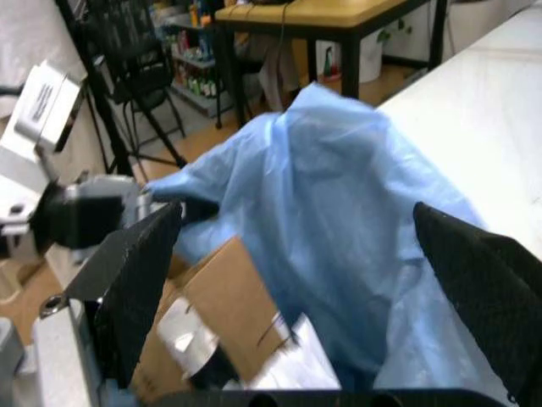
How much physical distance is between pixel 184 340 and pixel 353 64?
3.332ft

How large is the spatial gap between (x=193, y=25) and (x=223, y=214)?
2.606 meters

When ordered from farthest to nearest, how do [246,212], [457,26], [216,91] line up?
[216,91]
[457,26]
[246,212]

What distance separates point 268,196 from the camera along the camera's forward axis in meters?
0.224

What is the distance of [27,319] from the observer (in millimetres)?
1301

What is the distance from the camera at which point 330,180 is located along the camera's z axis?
7.75 inches

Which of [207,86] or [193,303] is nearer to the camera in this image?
[193,303]

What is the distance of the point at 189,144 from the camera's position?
90.15 inches

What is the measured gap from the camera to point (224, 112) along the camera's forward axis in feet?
8.325

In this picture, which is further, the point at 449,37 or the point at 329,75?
the point at 329,75

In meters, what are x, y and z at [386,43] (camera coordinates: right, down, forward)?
(1.169, -1.189, 2.726)

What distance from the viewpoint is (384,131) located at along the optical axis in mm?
167

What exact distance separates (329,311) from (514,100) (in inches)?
13.01

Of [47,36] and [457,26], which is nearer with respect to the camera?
[47,36]

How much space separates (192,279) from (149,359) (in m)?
0.049

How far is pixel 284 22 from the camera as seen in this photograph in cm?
118.4

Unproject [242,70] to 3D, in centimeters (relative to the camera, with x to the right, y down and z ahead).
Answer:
(-18.7, -68.2, 189.2)

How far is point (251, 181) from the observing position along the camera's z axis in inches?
9.14

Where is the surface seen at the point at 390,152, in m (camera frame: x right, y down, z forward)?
(0.072, -0.022, 0.162)

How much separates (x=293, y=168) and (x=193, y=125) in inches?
98.57

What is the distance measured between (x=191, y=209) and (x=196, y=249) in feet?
0.091

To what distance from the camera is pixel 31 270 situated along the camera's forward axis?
5.067ft

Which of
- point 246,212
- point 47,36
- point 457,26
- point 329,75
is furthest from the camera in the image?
point 329,75
